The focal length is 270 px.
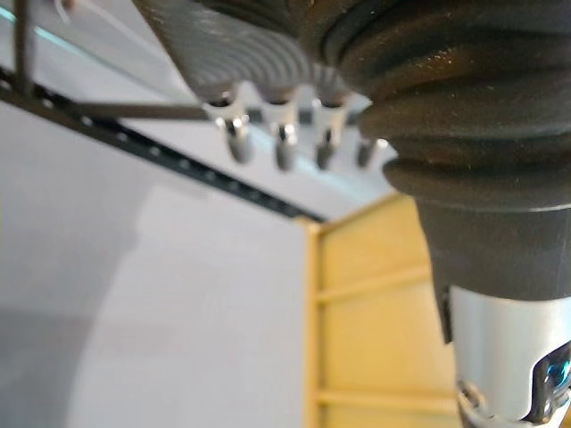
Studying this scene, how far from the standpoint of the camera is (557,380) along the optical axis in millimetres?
93

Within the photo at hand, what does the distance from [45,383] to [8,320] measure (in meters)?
0.14

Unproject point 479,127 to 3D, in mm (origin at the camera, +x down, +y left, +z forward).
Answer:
(-20, -38, 56)

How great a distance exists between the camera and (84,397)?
22.02 inches

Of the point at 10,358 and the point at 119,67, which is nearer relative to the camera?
the point at 10,358

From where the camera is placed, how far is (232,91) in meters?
0.12

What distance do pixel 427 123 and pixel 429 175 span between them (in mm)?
15

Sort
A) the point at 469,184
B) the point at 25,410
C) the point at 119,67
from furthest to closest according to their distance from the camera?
the point at 119,67 > the point at 25,410 > the point at 469,184

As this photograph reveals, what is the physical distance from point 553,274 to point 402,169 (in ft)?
0.16

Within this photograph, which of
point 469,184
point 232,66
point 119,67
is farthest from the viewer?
point 119,67

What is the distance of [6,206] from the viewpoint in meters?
0.57

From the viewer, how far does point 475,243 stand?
78 millimetres

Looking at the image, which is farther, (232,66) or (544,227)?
(232,66)

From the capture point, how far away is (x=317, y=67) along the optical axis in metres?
0.10

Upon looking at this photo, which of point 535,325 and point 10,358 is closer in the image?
point 535,325

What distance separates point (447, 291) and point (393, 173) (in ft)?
0.17

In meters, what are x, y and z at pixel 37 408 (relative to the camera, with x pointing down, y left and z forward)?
(0.356, 0.492, 0.508)

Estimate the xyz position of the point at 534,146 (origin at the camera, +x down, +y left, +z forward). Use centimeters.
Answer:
(-1.6, -5.1, 5.7)

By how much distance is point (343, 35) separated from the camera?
0.07 m

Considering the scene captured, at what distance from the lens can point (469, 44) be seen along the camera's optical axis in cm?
5.5

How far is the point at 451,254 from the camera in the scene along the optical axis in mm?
86

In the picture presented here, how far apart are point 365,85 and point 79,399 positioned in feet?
2.54
